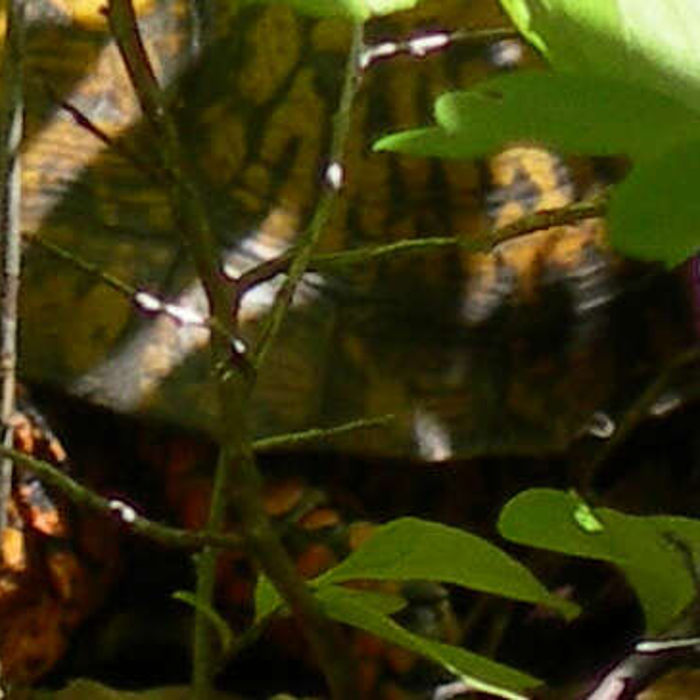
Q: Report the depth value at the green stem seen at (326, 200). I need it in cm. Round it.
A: About 29 cm.
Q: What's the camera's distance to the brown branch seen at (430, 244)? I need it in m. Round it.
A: About 0.29 m.
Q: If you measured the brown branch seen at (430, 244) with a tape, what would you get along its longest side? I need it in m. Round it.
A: About 0.03 m.
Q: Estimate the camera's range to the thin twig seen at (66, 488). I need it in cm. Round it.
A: About 28 cm.
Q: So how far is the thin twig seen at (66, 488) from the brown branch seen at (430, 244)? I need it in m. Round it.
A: About 0.04 m.
